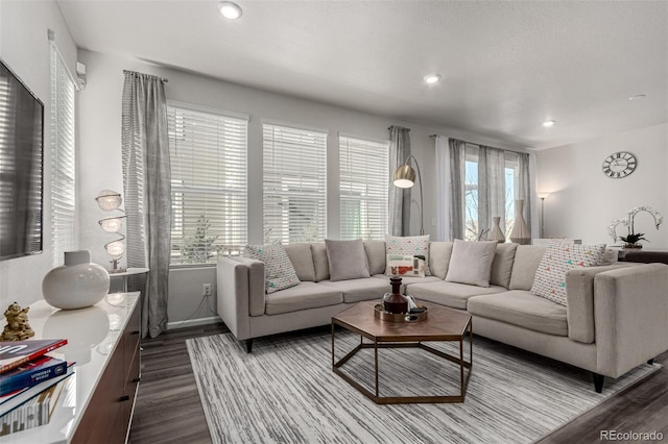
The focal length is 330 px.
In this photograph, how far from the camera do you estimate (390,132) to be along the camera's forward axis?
4875 millimetres

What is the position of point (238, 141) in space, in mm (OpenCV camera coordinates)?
(-1113, -943, 3801)

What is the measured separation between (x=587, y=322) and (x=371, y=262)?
2264mm

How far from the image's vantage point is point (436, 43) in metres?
2.89

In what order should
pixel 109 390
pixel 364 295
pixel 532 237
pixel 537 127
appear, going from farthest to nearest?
pixel 532 237, pixel 537 127, pixel 364 295, pixel 109 390

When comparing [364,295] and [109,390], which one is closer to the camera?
[109,390]

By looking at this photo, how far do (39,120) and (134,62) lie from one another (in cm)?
195

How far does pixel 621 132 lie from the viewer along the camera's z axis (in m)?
5.59

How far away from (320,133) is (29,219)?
3274 mm

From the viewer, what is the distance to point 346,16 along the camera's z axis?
2506 mm

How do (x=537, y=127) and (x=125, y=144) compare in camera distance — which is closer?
(x=125, y=144)

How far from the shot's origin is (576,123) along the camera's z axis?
509 cm

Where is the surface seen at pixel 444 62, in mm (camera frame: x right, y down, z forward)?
(1094, -1591, 3238)

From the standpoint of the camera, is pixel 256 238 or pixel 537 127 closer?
pixel 256 238

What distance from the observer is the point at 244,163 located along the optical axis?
150 inches

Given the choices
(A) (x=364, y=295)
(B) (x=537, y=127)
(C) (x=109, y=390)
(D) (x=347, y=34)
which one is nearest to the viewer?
(C) (x=109, y=390)

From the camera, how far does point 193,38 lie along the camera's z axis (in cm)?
282

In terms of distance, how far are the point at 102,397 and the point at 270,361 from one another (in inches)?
68.0

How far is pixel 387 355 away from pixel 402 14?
2655mm

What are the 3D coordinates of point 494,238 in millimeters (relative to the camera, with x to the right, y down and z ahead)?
(2635, 266, 5363)

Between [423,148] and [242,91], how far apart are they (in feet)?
9.68

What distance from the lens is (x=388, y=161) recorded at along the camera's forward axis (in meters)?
4.89

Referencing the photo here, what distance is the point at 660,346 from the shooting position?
227 centimetres
